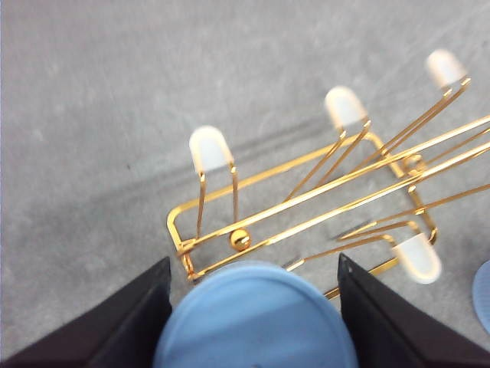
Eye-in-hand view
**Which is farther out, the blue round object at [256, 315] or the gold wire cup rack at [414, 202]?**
the gold wire cup rack

